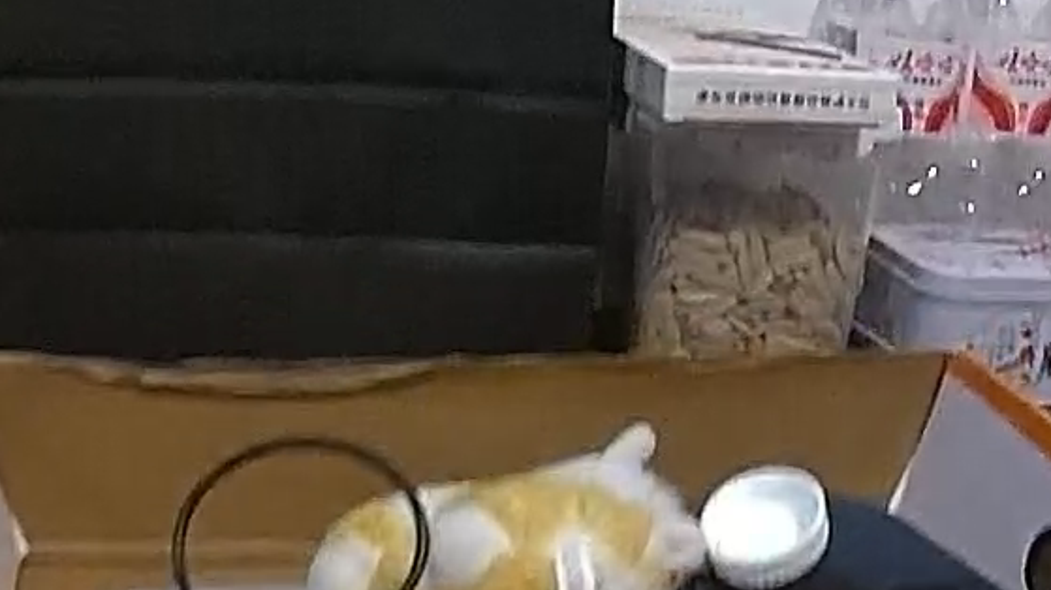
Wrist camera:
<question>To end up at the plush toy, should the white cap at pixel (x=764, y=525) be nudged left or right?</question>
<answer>Left</answer>
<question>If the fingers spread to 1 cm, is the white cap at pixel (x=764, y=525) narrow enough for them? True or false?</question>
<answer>False</answer>
